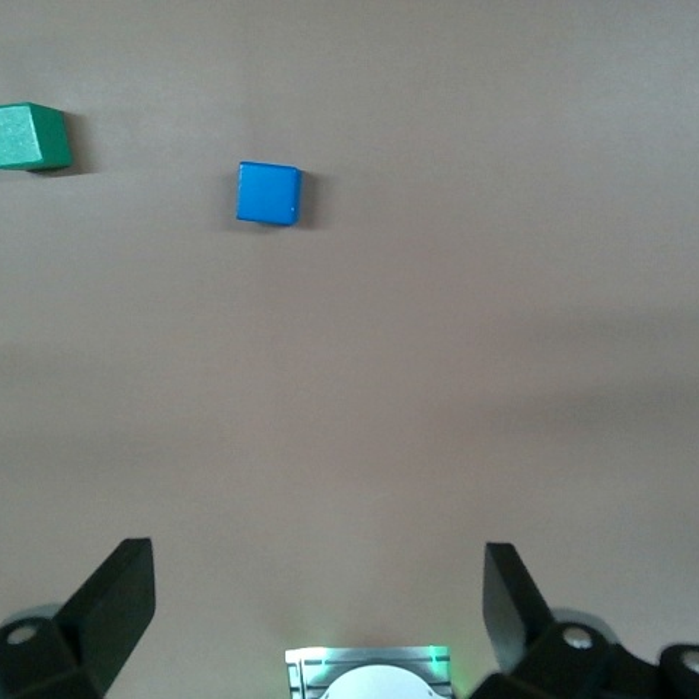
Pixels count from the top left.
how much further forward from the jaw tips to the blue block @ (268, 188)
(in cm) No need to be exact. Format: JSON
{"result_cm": 34}
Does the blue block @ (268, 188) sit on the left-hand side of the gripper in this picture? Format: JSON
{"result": true}
